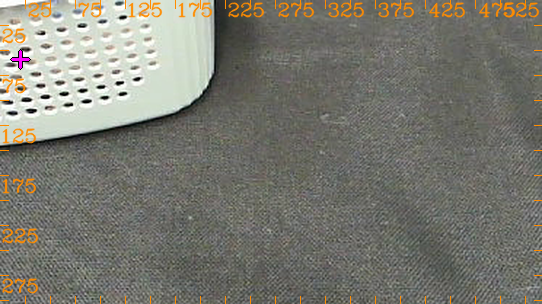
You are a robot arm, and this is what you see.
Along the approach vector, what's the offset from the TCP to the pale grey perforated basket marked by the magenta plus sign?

25 cm

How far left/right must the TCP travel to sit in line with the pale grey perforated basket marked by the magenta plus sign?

12 cm to the left

